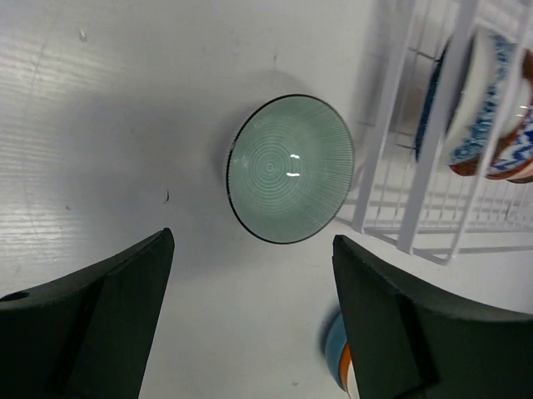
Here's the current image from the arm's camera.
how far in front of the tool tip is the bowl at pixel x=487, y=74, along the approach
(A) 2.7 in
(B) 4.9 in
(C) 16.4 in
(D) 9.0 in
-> B
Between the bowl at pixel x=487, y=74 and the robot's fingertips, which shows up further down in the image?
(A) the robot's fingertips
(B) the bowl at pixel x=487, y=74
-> A
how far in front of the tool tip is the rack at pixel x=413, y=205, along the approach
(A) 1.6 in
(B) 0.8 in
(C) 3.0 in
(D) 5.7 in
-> C
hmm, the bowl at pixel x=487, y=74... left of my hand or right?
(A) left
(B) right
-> B
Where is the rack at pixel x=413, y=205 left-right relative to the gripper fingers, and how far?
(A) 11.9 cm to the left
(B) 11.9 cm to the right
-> B
